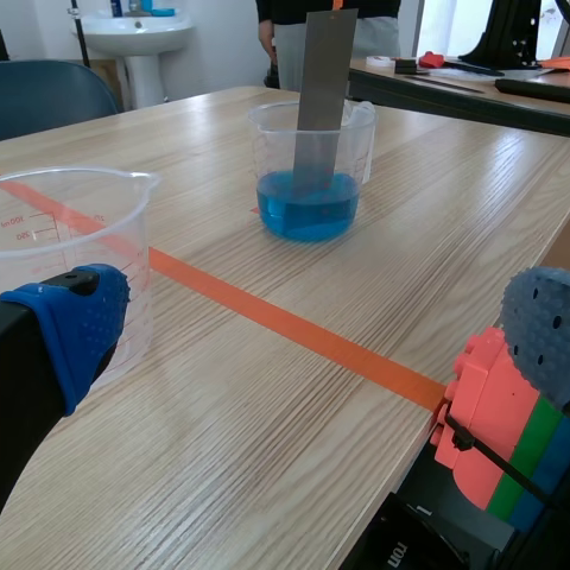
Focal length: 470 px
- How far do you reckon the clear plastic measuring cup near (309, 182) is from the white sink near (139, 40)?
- roughly 185.3 centimetres
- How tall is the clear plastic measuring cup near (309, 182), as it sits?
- Its top is 8.6 centimetres up.
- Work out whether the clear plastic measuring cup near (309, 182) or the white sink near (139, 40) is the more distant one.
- The white sink is the more distant one.
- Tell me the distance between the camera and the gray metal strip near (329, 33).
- Approximately 33.1 centimetres.
